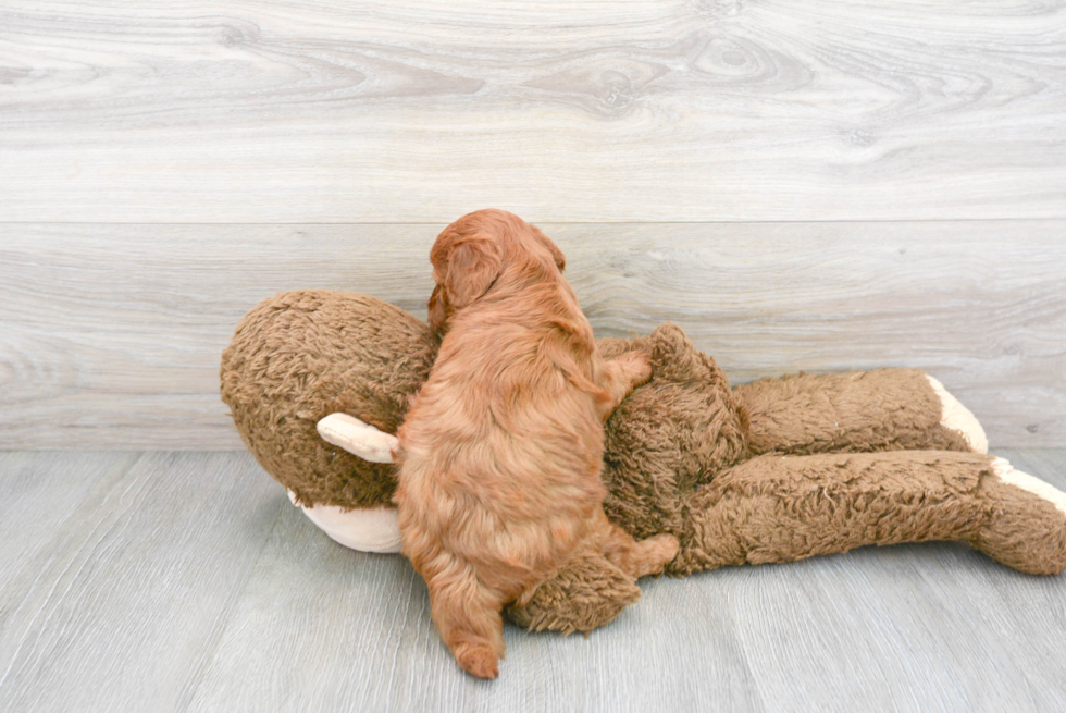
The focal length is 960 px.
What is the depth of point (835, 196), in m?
0.77
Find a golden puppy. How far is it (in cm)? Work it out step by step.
Location: (509, 435)
Opposite edges: (493, 677), (516, 217)
Size in pixels = sqrt((516 - 493)^2 + (677 - 217)^2) = 461 px
Actual size ≈ 29.0 cm
Depth = focal length * actual size / size in pixels = 960 * 29.0 / 461 = 60.4 cm
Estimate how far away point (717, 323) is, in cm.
80.2
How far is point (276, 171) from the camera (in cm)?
75.6
